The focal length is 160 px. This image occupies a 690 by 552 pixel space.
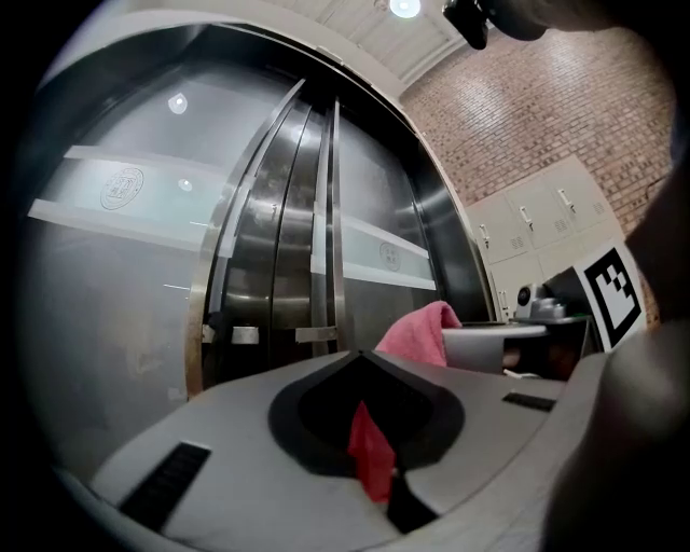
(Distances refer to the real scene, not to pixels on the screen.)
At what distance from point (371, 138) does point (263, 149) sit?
96.6cm

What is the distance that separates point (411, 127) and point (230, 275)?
5.721ft

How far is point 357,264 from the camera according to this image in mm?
539

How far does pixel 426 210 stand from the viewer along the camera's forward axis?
1026mm

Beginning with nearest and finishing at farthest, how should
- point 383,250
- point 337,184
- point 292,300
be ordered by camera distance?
point 292,300
point 337,184
point 383,250

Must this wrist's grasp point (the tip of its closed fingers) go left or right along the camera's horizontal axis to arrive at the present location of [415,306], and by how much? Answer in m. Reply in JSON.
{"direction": "right", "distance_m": 0.271}

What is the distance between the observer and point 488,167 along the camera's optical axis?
43.53 inches

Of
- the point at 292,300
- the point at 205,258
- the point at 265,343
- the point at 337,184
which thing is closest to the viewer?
the point at 205,258

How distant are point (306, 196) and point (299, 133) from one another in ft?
1.147

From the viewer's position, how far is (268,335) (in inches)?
11.46

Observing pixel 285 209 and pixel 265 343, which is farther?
pixel 285 209

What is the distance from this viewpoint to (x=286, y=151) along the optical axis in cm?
45.3

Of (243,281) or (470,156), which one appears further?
(470,156)

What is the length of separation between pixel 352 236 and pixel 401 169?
98.1 cm

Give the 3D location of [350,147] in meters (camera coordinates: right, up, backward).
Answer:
(-0.004, 0.712, -0.772)

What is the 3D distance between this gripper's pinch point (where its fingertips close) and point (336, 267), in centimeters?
25.3

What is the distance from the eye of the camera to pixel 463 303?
78.7 cm

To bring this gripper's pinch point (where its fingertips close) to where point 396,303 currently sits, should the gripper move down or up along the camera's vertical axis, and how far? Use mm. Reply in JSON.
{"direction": "down", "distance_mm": 60}

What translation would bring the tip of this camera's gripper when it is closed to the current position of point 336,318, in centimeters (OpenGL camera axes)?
(-3.6, -3.3, -19.8)

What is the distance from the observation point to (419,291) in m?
0.737

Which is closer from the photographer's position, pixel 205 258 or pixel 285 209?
pixel 205 258

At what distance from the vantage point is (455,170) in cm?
139.8

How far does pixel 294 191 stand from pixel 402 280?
0.532 meters

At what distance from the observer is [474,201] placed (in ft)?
4.075

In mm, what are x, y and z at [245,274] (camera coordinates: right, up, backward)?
(-219, 0, -300)

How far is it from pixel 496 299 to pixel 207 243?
121.7 centimetres

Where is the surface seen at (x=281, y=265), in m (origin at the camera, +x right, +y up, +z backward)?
(-0.160, 0.020, -0.356)
